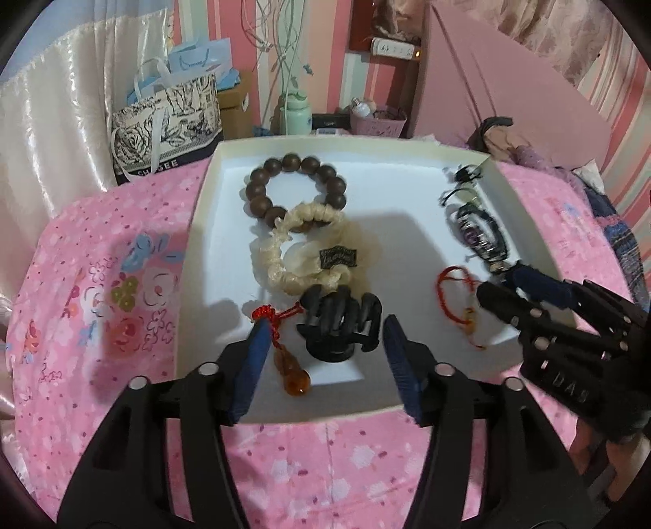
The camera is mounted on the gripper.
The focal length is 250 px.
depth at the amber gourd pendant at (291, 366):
14 centimetres
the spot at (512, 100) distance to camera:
66 centimetres
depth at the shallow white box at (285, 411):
13 centimetres
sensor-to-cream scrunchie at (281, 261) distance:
17 centimetres
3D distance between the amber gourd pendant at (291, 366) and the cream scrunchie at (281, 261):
7 centimetres
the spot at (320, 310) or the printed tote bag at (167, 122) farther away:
The printed tote bag at (167, 122)
